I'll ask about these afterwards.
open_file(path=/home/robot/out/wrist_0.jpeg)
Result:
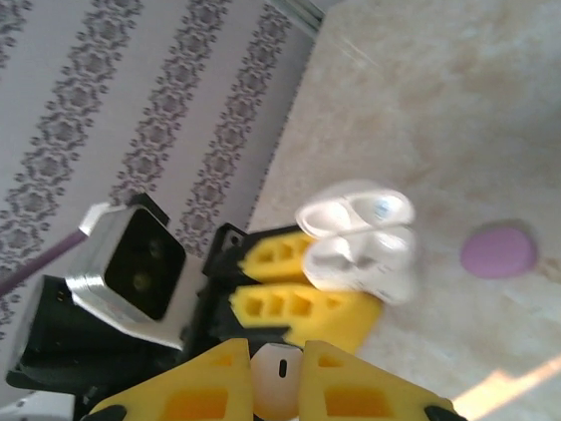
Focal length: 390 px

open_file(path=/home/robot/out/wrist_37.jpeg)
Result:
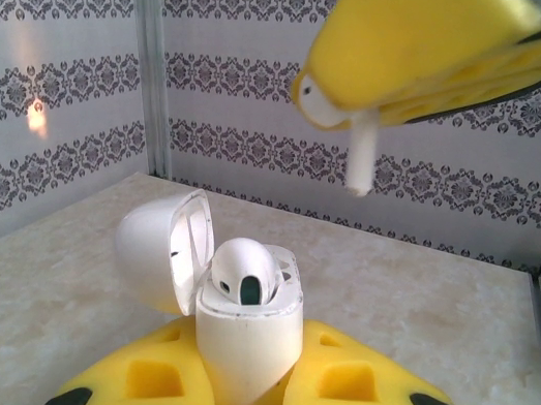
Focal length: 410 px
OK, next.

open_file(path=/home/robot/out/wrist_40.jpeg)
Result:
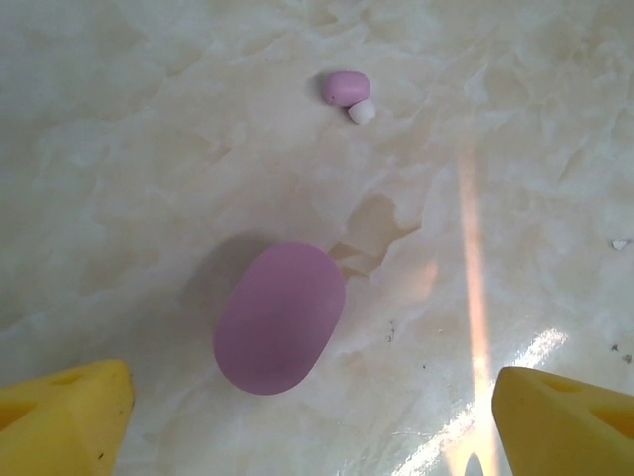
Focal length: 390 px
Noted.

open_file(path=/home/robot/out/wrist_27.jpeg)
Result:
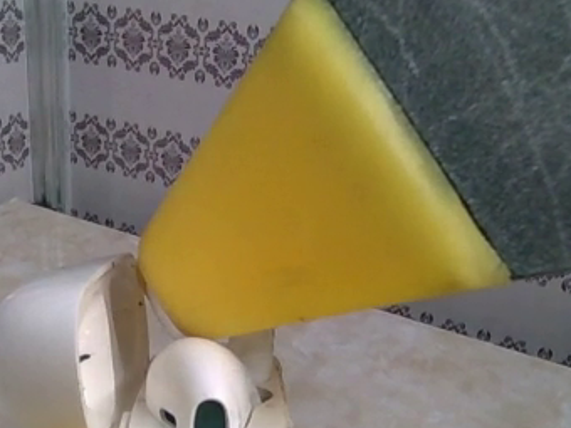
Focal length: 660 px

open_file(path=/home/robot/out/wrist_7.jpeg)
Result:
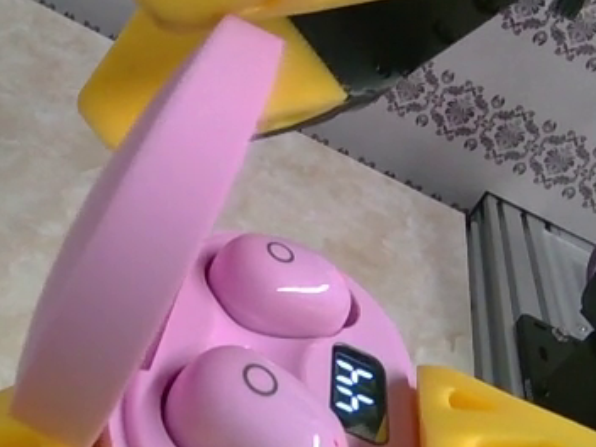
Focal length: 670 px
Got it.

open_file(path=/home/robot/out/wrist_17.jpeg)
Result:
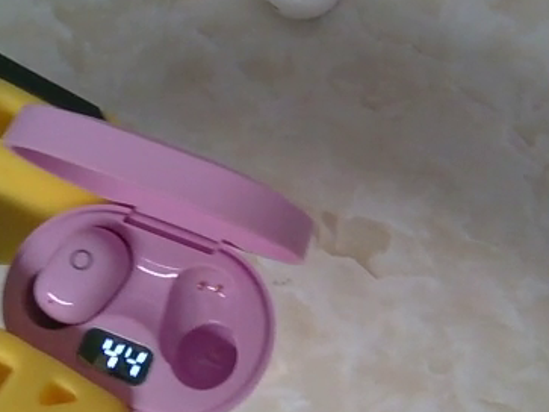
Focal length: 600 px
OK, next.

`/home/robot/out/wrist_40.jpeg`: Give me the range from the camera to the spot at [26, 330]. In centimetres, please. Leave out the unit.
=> 15.6
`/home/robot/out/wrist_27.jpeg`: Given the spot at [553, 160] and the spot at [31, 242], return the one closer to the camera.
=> spot at [553, 160]
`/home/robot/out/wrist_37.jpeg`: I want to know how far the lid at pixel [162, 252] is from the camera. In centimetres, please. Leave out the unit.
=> 6.7
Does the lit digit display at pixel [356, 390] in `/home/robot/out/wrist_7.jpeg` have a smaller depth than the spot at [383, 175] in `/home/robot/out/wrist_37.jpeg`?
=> yes
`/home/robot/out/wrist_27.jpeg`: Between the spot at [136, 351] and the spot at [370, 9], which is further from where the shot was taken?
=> spot at [136, 351]
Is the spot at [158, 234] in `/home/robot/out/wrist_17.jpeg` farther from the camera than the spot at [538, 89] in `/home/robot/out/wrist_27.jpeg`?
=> yes
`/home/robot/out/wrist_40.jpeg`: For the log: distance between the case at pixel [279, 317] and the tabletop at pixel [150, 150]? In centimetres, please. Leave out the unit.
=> 9.6
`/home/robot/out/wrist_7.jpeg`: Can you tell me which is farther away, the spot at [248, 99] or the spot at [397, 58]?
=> spot at [397, 58]
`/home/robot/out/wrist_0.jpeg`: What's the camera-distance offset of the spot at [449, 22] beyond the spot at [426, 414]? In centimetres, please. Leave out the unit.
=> 45.1
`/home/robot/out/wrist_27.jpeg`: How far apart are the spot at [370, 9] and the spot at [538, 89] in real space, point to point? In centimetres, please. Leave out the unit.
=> 1.7
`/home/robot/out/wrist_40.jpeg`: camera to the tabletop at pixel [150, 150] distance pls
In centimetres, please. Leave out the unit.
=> 17.3
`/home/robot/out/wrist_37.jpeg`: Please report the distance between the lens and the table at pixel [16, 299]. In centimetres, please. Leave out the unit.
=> 47.0
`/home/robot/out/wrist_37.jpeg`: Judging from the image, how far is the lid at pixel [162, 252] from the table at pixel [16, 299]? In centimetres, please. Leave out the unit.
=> 50.7
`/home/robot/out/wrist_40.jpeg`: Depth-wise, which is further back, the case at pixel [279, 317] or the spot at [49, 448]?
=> case at pixel [279, 317]
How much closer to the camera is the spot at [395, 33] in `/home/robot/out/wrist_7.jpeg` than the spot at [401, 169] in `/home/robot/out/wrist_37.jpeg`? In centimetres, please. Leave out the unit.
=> 51.1
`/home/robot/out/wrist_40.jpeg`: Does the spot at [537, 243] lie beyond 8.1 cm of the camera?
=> yes
